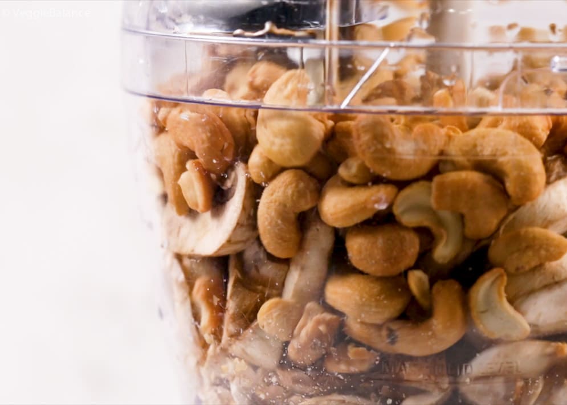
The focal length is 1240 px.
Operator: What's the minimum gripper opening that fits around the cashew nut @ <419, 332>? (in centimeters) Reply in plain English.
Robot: The cashew nut @ <419, 332> is roughly 1.6cm across.
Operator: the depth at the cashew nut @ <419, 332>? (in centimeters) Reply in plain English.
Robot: The cashew nut @ <419, 332> lies at roughly 28.8cm from the camera.
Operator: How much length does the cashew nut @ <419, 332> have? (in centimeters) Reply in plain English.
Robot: From one end to the other, the cashew nut @ <419, 332> is roughly 2.7cm.
